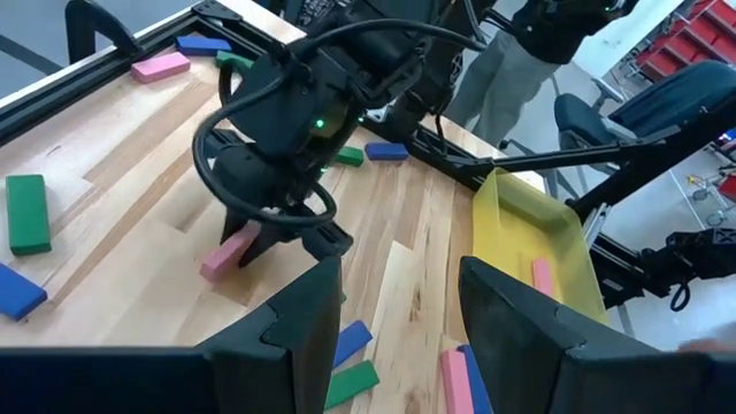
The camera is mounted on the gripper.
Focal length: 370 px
> If the items were numbered upward starting from the bottom of the picture, which of the green block at (357, 380) or the blue block at (21, 294) gets the smaller number? Return JSON.
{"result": "the green block"}
> A tray lid slides in from the camera's right side. Which is hidden first: the blue block at (21, 294) or the green block at (357, 380)? Return JSON.
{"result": "the green block"}
> If the blue block at (21, 294) and the green block at (357, 380) are sorted by x with reverse=False, which ends up last, the blue block at (21, 294) or the green block at (357, 380)? Return JSON.
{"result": "the green block"}
